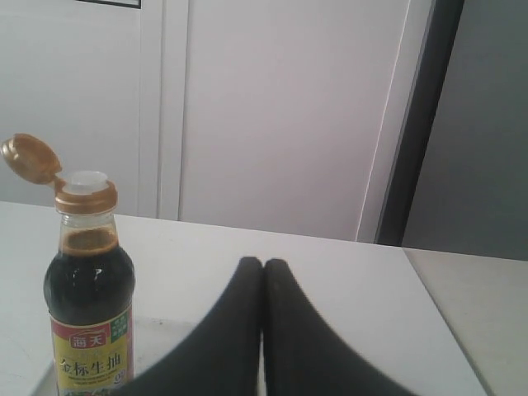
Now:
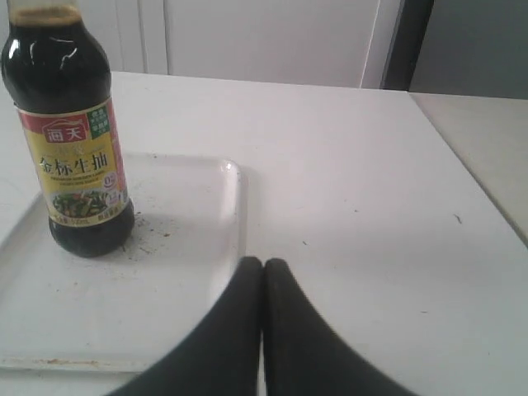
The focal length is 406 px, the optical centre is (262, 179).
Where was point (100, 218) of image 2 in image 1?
out of view
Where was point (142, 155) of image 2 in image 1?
[148, 320]
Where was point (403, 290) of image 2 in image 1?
out of view
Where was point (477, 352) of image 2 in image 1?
out of view
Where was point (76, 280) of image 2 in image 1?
out of view
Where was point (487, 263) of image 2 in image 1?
out of view
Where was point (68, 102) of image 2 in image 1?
[96, 315]
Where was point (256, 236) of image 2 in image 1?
out of view
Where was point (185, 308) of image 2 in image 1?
out of view
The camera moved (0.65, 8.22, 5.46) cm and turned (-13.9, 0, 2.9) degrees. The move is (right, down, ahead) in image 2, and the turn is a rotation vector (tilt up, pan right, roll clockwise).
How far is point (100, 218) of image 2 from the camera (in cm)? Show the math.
In image 1: out of view, so can't triangulate
Estimated depth ≈ 32.9 cm
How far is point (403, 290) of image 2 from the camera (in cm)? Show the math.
In image 1: out of view, so can't triangulate
Estimated depth ≈ 32.9 cm
